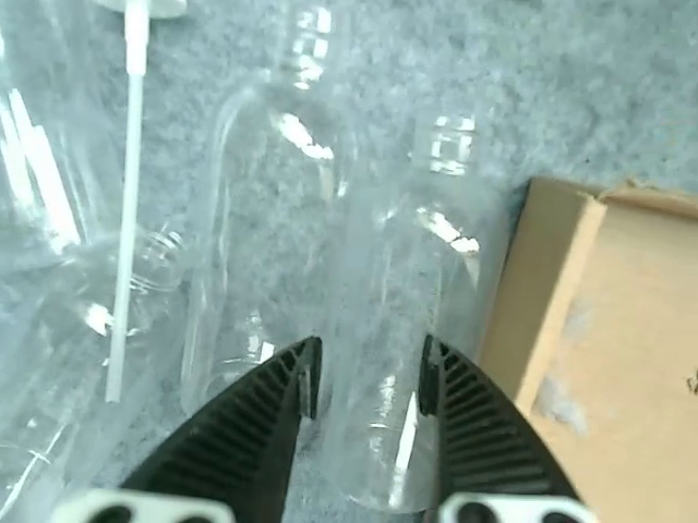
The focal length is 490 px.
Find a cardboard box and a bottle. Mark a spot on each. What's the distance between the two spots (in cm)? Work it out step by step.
Cardboard box: pixel (616, 251), depth ≈ 15.7 cm
Bottle: pixel (428, 236), depth ≈ 15.6 cm
Offset across the image ≈ 6.0 cm
Depth offset = 15.7 − 15.6 = 0.1 cm
Total distance = √(offset across the image² + depth offset²) = √(6.0² + 0.1²) = 6.0 cm
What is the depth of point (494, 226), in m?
0.155
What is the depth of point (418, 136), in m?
0.147
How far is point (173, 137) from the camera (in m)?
0.145
